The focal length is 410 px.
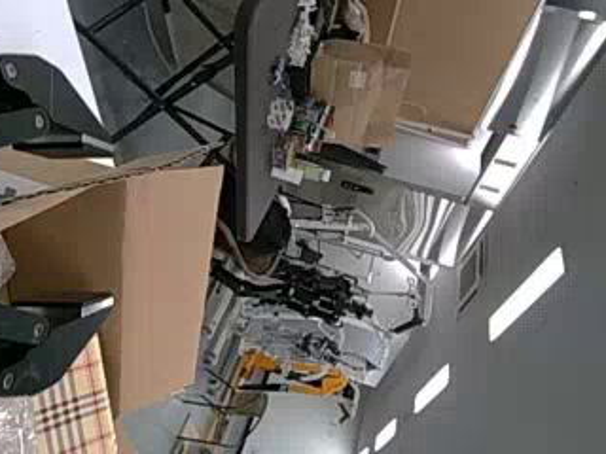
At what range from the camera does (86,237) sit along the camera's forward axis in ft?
0.897

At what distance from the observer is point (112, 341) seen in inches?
12.74

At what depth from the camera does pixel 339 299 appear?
306.9cm

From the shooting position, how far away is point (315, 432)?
7.154 metres

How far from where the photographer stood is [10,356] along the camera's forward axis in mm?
116

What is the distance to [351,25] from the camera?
1549mm

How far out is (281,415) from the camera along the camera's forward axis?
713.0cm

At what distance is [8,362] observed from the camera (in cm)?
11.5
